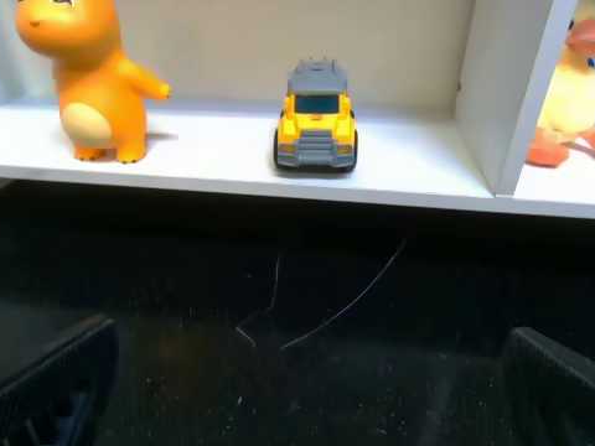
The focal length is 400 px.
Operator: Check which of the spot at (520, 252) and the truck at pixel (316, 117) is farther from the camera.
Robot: The spot at (520, 252)
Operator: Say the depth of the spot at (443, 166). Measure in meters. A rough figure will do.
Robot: 0.32 m
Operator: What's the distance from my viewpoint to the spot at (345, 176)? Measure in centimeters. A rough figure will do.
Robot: 31 cm
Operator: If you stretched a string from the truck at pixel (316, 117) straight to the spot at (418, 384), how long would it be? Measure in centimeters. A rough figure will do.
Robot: 19 cm
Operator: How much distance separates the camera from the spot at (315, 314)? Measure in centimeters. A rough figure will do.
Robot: 31 cm
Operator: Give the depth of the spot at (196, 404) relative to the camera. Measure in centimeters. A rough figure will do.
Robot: 25 cm
